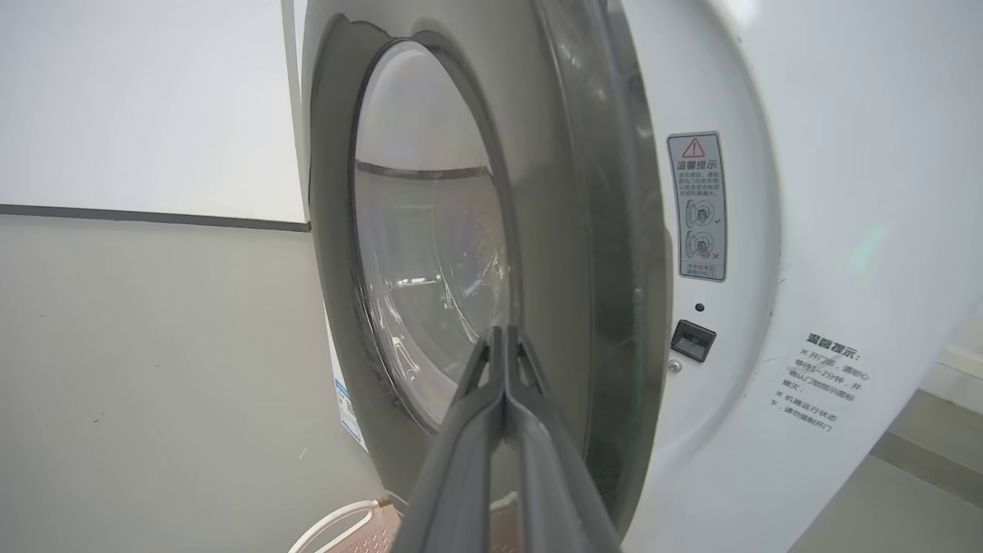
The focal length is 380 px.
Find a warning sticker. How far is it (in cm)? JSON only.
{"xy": [694, 148], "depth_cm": 20.5}
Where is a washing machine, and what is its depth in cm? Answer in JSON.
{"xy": [776, 256], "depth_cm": 18.6}
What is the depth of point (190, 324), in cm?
96.4
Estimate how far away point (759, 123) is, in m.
0.17
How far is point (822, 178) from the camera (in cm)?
16.0
